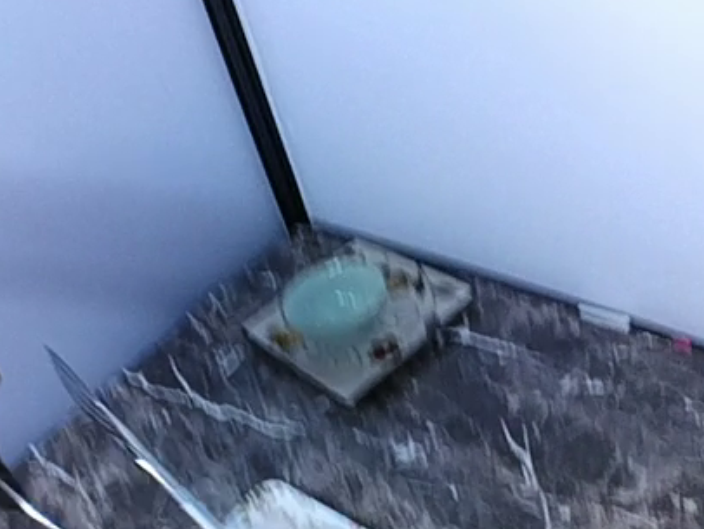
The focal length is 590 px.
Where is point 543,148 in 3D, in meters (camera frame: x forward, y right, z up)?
(0.576, 0.194, 0.119)

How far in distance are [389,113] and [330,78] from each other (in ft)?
0.315

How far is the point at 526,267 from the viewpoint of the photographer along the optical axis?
691mm

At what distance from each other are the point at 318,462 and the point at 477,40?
0.440 meters

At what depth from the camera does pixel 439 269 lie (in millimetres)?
750

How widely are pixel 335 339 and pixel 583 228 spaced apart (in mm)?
290

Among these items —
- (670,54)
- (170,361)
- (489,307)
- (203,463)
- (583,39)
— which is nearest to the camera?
(670,54)

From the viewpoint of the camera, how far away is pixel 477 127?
62.1 cm

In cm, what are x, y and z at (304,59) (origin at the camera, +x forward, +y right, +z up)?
(74.3, -6.1, 26.6)

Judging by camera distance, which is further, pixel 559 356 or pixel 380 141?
pixel 380 141

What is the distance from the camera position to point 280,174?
905 mm

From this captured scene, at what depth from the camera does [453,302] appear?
2.167 ft

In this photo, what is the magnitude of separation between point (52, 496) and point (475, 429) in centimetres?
46.8

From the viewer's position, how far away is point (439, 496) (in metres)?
0.485

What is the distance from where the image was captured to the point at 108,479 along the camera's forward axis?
1.913 feet

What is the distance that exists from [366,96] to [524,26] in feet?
0.804

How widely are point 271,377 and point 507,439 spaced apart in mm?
275

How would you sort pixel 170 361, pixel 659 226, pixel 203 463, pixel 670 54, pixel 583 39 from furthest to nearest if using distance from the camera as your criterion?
pixel 170 361
pixel 203 463
pixel 659 226
pixel 583 39
pixel 670 54

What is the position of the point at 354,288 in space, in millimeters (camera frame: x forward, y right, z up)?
(666, 3, -27)

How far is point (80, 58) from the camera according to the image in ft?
2.125

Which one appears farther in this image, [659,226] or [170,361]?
[170,361]

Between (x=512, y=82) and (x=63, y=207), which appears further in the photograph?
(x=63, y=207)

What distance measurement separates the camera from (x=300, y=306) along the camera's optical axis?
65.4cm
